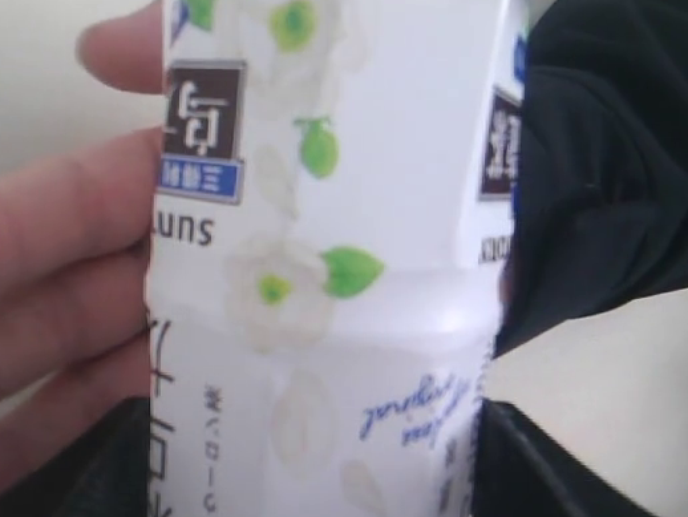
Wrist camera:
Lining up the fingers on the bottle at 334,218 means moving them 0.0 cm right and 4.9 cm up.
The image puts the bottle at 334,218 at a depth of 8.2 cm.
